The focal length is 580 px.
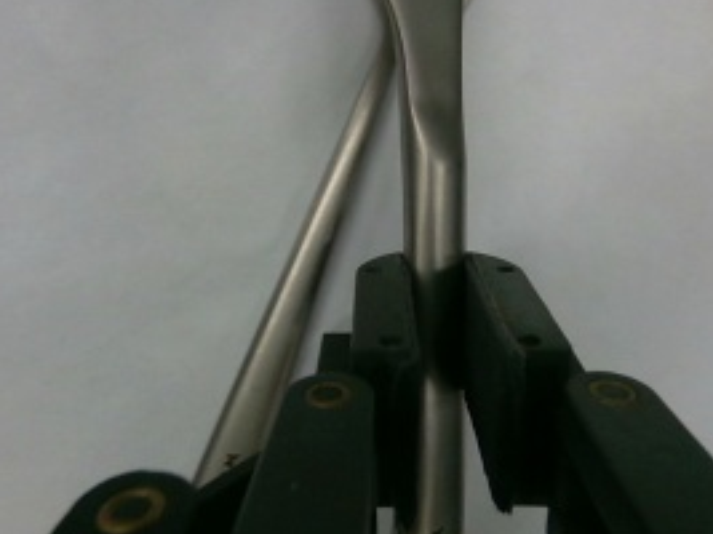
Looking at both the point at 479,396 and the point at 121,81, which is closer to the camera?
the point at 479,396

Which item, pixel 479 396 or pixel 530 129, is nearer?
pixel 479 396

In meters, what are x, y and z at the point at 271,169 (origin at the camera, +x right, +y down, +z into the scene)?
(-0.018, -0.020, 0.121)

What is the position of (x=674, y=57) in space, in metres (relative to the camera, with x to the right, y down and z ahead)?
(0.069, -0.046, 0.121)

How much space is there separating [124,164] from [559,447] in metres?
0.10

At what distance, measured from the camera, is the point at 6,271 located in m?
0.12

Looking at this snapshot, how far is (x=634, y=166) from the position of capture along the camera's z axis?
12.2 centimetres

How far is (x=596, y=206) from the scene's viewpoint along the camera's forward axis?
0.402 feet

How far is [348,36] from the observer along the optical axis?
0.392 feet

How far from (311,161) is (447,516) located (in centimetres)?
7.2

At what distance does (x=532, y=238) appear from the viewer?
12.3cm

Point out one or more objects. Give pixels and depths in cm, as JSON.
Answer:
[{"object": "metal knife", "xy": [316, 249], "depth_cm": 12.2}, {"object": "metal fork", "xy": [428, 142], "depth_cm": 8.5}]

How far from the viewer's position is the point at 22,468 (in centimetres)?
12.3

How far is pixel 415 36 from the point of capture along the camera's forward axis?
0.280 feet

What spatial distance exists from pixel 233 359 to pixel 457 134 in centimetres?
6.6

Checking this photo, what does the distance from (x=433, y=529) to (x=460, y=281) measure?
0.130 ft

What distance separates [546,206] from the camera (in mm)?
122
